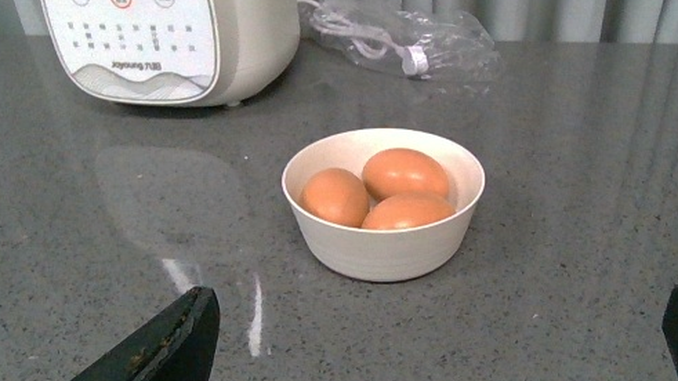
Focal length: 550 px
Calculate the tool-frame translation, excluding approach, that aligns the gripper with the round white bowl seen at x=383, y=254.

Shift 1.1 centimetres left and 10.8 centimetres down.

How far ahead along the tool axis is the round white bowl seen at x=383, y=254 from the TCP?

15.3 centimetres forward.

